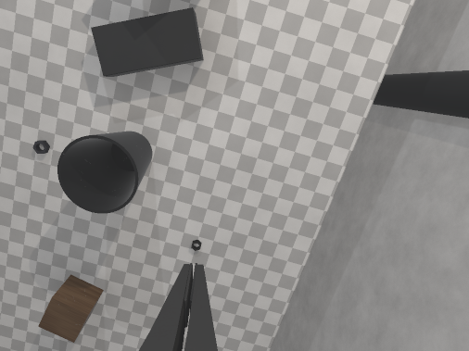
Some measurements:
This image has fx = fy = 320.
Tell me the along-axis distance from the gripper's tips to the box seen at column 148, row 43. 253 mm
If I want the fingers aimed exactly at the box seen at column 148, row 43, how do I shift them without going forward? Left 66 mm, up 125 mm
Do we move right or left to line up with the block seen at column 70, row 308? Left
